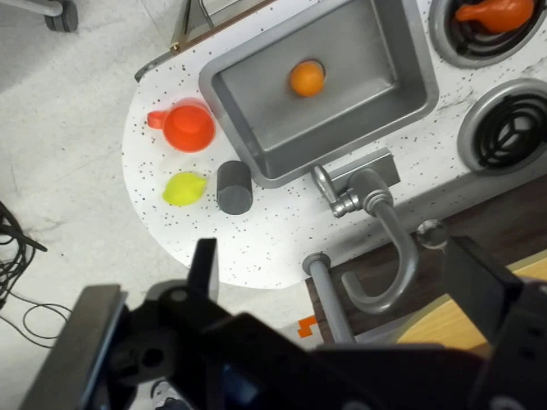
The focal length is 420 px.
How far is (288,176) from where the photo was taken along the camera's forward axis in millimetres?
526

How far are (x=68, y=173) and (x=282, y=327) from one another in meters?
0.878

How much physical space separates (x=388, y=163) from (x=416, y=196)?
82 mm

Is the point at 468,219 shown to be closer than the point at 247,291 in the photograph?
Yes

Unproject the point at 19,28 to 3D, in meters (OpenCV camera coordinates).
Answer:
(-0.539, -0.374, 0.873)

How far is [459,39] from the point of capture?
1.466ft

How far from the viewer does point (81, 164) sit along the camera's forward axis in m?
1.054

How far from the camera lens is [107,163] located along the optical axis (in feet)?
3.480

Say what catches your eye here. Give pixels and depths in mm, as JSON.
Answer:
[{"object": "rounded yellow-green plastic lemon toy", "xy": [184, 188], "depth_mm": 520}]

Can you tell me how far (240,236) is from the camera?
587 mm

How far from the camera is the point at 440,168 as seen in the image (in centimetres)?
55.0

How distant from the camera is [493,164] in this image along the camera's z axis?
21.39 inches

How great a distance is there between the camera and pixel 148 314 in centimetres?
11.0

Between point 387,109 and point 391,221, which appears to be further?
point 387,109

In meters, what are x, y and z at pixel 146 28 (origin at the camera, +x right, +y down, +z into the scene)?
(-0.277, -0.385, 0.905)

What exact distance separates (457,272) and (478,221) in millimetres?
460

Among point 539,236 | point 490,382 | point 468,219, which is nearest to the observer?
point 490,382

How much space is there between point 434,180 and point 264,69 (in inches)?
10.45
